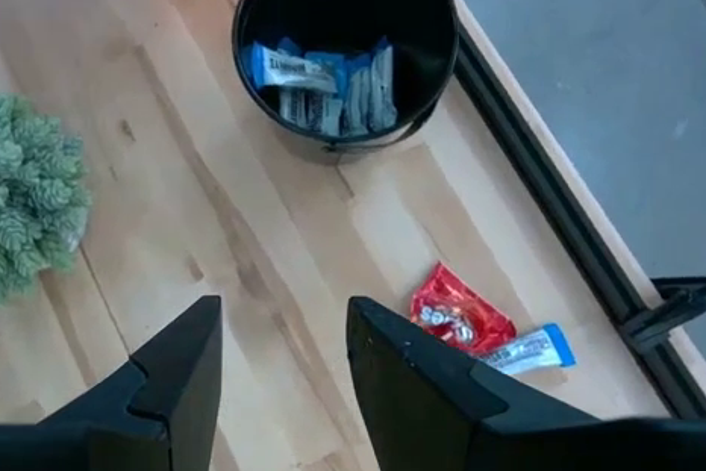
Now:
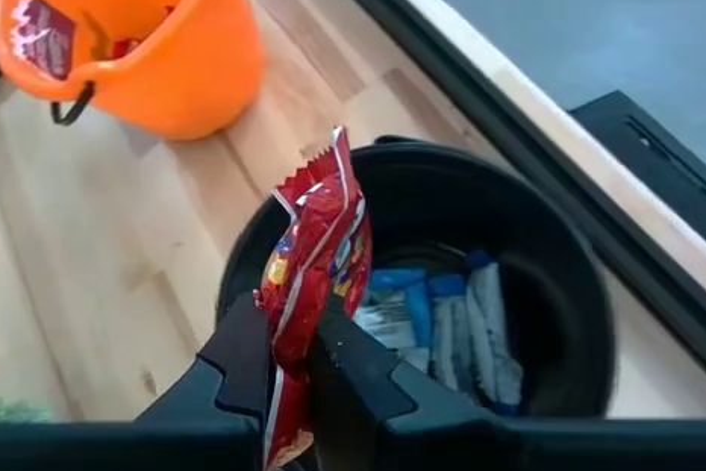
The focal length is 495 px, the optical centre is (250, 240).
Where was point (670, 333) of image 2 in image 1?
[474, 106]
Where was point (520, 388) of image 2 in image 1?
[395, 119]
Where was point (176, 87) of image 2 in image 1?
out of view
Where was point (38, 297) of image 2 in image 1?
[15, 58]
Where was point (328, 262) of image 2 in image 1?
moved
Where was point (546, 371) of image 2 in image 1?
[413, 102]
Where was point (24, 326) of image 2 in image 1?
[1, 81]
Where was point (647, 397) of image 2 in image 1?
[457, 140]
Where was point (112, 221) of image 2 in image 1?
[93, 1]
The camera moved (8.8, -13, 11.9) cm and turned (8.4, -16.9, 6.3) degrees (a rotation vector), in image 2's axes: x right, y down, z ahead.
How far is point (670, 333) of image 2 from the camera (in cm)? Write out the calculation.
Same point in image 1: (474, 106)
Lens distortion: small
With the camera's turn undone = (474, 106) rotated by (-8.4, 16.9, -6.3) degrees = (654, 127)
Disparity in y = 127 - 333 = -206 px
Pixels from centre = 127 - 240 = -113 px
Depth = (focal length * move down - pixels from centre * move ahead) / disparity = (495 * (-13) - (-113) * 11.9) / (-206) = (-6435 - (-1344.7)) / (-206) = -5090.3 / (-206) = 24.7 cm
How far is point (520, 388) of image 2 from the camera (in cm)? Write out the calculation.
Same point in image 1: (395, 119)
Lens distortion: small
With the camera's turn undone = (395, 119) rotated by (-8.4, 16.9, -6.3) degrees = (554, 157)
Disparity in y = 157 - 388 = -231 px
Pixels from centre = 157 - 240 = -83 px
Depth = (focal length * move down - pixels from centre * move ahead) / disparity = (495 * (-13) - (-83) * 11.9) / (-231) = (-6435 - (-987.7)) / (-231) = -5447.3 / (-231) = 23.6 cm
